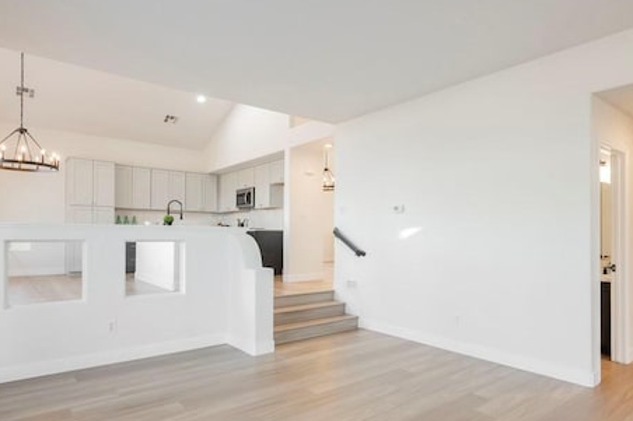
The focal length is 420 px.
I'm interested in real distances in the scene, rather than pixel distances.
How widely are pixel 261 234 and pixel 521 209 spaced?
5.06 meters

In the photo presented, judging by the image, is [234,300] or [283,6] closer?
[283,6]

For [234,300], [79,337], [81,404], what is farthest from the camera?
[234,300]

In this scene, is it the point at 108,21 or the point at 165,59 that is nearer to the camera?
the point at 108,21

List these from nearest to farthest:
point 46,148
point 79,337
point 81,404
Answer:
1. point 81,404
2. point 79,337
3. point 46,148

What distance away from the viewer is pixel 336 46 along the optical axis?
371 centimetres

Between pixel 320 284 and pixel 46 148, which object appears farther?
pixel 46 148

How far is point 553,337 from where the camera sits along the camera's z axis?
11.9 ft

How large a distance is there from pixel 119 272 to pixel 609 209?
515cm

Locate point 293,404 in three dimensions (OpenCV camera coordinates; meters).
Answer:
(-0.17, 1.46, 3.05)

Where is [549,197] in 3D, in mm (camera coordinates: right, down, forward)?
(2104, -106, 3695)

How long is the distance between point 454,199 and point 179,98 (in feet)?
21.3

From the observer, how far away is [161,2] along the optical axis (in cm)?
307

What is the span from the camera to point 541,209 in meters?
3.75

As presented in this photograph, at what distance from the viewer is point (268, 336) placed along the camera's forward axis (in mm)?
4407

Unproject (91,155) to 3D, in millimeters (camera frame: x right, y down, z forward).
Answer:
(-4851, -1153, 9325)

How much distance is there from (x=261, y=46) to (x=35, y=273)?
7414 millimetres

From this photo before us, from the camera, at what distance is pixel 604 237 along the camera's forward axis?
4579mm

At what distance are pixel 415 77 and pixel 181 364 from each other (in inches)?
147

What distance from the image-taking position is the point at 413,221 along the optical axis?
4.94m

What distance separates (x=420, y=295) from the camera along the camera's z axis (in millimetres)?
4803

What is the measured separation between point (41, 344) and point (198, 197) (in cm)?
699

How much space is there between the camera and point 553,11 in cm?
306
